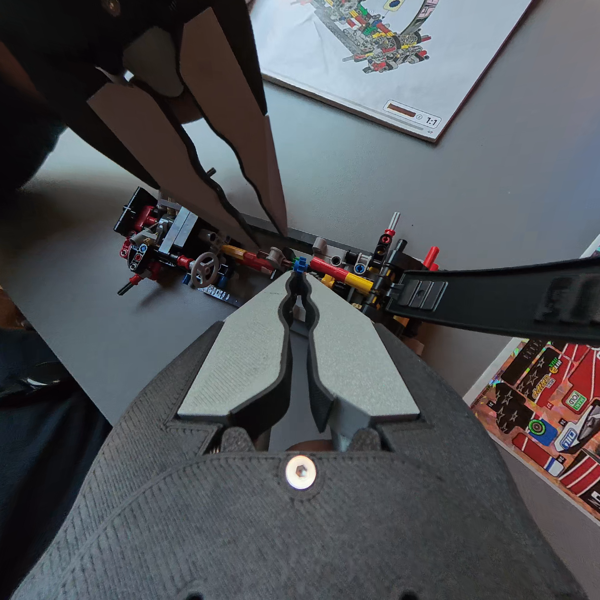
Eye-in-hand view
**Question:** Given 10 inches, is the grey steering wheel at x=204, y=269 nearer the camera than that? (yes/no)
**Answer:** Yes.

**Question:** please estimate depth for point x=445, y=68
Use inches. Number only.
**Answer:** 7.9

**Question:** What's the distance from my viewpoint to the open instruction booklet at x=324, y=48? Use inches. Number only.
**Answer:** 9.1

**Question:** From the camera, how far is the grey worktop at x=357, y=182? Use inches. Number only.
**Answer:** 7.9

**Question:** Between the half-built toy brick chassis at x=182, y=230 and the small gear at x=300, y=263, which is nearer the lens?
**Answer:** small gear

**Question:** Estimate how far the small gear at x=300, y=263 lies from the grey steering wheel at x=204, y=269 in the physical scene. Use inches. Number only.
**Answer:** 2.6

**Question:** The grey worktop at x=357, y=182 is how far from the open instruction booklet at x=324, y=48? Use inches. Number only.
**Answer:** 5.6

